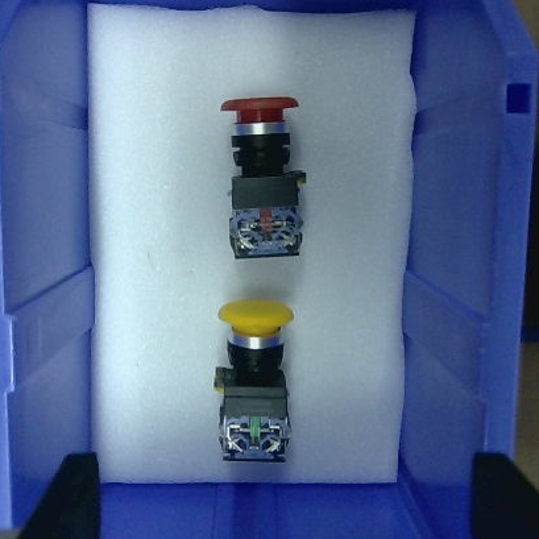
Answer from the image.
Reading the scene left to right like a line of text, which comes first, the yellow button at 253,318 or the white foam at 165,65?
The white foam

In a mirror-image copy of the picture, is the yellow button at 253,318 farther right than the white foam at 165,65?
No

